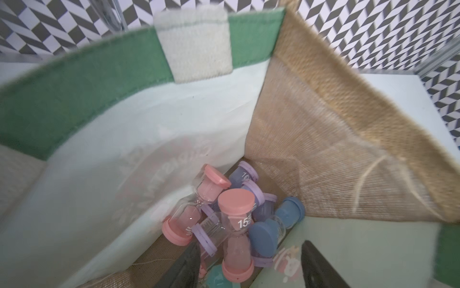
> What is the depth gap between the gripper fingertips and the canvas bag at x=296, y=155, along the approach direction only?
Approximately 104 millimetres.
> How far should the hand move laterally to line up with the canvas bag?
Right by 65 millimetres.
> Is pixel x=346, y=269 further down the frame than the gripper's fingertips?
Yes.
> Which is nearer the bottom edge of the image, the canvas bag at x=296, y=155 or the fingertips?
The fingertips.
